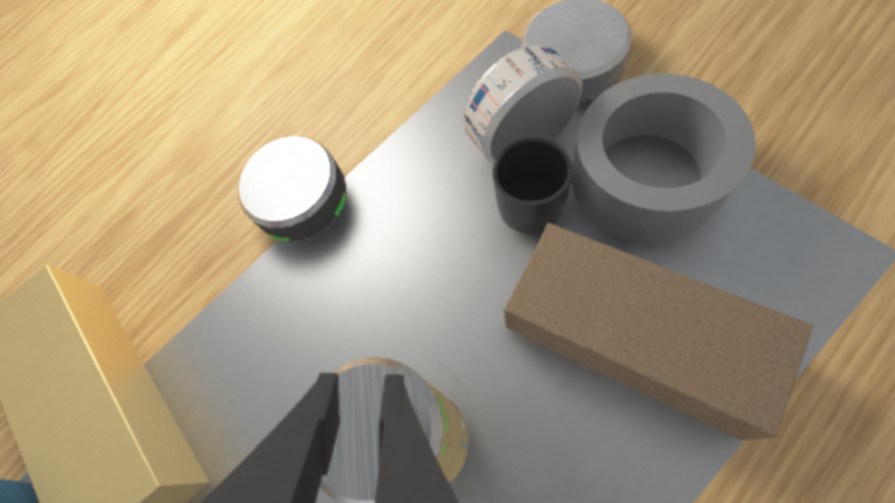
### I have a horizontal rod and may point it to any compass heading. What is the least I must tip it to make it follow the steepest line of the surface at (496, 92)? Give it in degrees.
32

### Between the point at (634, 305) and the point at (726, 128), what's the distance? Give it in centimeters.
13.6

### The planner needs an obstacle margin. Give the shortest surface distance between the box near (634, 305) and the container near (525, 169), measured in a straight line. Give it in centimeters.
1.3

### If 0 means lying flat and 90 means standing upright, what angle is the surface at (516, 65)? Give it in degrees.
3

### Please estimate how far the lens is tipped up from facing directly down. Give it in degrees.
25

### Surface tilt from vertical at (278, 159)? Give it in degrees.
90

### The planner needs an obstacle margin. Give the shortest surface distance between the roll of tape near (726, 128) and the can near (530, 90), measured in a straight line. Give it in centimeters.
1.2

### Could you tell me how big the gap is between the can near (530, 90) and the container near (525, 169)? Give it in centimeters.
0.8

